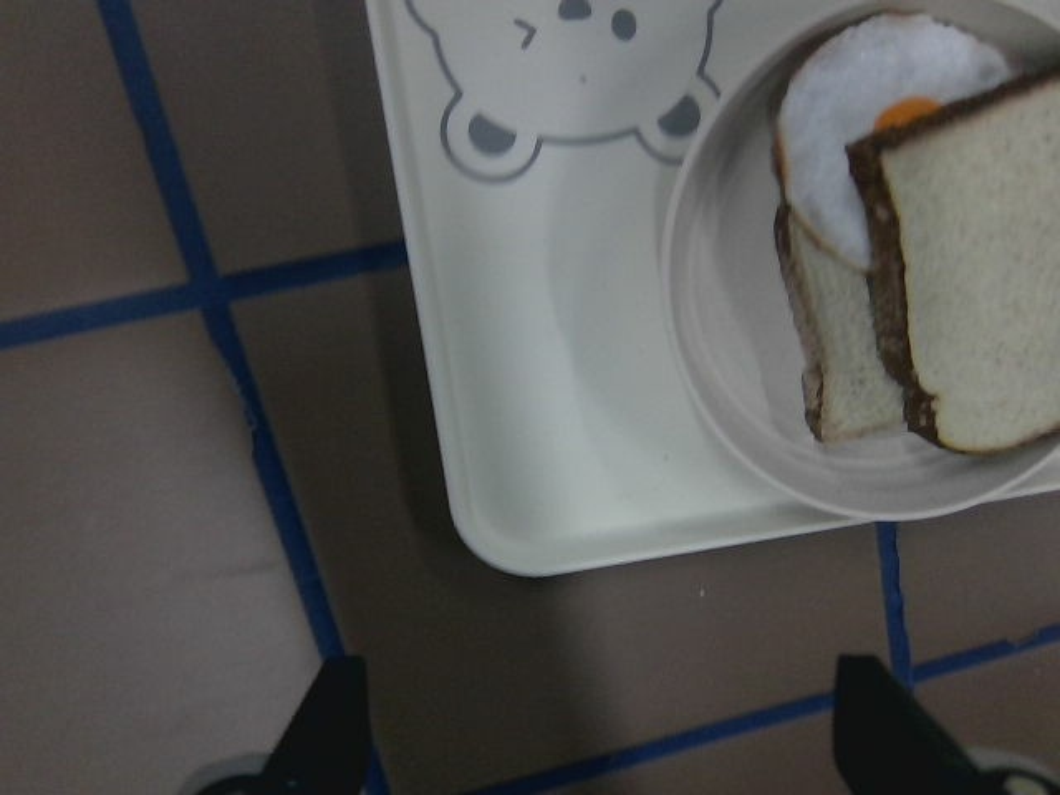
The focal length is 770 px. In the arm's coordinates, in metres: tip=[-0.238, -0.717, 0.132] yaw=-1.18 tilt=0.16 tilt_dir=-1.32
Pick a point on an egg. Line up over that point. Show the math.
Egg: pixel (891, 67)
Going straight down, the gripper lands at: (509, 497)
Offset right in the picture ~ 0.124 m
Offset up in the picture ~ 0.151 m
Picture right, in the arm's axes = (cos(yaw), sin(yaw)) = (cos(-1.18), sin(-1.18)) = (0.381, -0.925)
Picture up, in the arm's axes = (-sin(yaw), cos(yaw)) = (0.925, 0.381)
Move = offset right * picture right + offset up * picture up = 0.124 * (0.381, -0.925) + 0.151 * (0.925, 0.381) = (0.187, -0.057) m
Target = tip + move = (-0.238, -0.717) + (0.187, -0.057) = (-0.051, -0.774) m
Length of the move = sqrt(0.187**2 + (-0.057)**2) = 0.195 m
Lined up before moving (within 0.02 m)? 0.195 >= 0.02, so no
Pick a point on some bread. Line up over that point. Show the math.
Bread: pixel (958, 186)
Going straight down, the gripper lands at: (509, 497)
Offset right in the picture ~ 0.143 m
Offset up in the picture ~ 0.112 m
Picture right, in the arm's axes = (cos(yaw), sin(yaw)) = (cos(-1.18), sin(-1.18)) = (0.381, -0.925)
Picture up, in the arm's axes = (-sin(yaw), cos(yaw)) = (0.925, 0.381)
Move = offset right * picture right + offset up * picture up = 0.143 * (0.381, -0.925) + 0.112 * (0.925, 0.381) = (0.158, -0.090) m
Target = tip + move = (-0.238, -0.717) + (0.158, -0.090) = (-0.080, -0.807) m
Length of the move = sqrt(0.158**2 + (-0.090)**2) = 0.182 m
Lined up before moving (within 0.02 m)? 0.182 >= 0.02, so no
